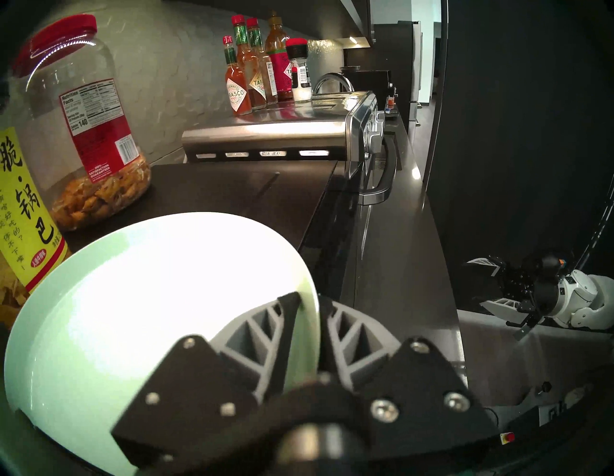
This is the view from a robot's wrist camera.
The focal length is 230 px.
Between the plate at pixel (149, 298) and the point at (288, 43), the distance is 48 centimetres.
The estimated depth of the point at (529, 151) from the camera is 69 centimetres.
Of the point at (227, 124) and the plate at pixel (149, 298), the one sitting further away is the point at (227, 124).
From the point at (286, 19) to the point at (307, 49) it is 58 centimetres.
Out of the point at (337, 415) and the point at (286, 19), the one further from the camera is the point at (286, 19).
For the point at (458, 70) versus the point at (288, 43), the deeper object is the point at (458, 70).
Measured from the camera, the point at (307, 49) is 41 centimetres away.
